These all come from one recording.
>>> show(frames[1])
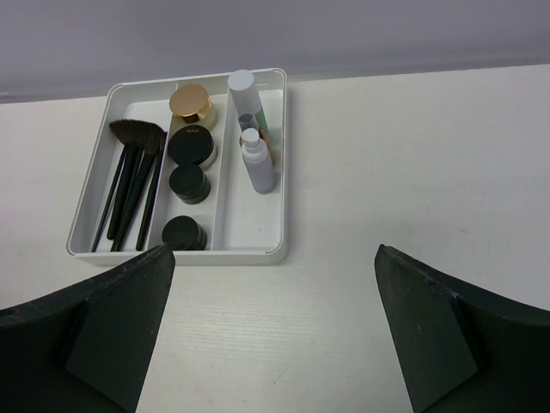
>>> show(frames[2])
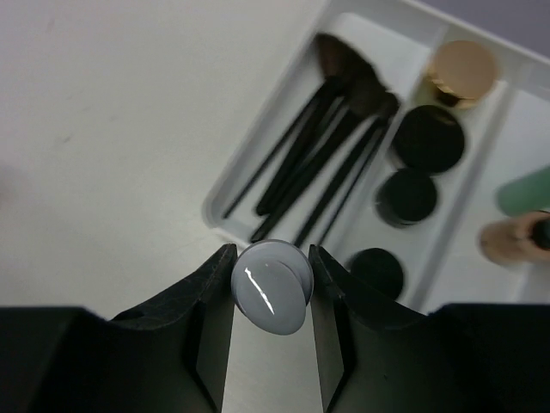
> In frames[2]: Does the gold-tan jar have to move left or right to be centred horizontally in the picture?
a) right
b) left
b) left
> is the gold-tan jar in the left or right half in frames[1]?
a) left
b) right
a) left
